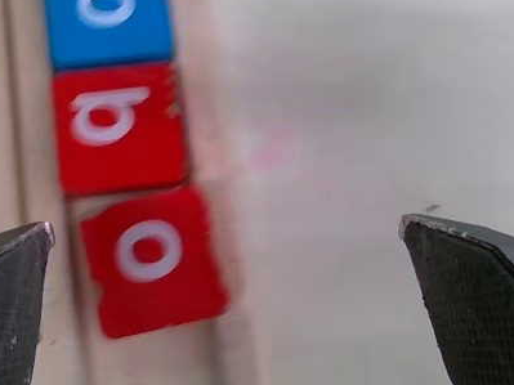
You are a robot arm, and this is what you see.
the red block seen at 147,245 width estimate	0.027m
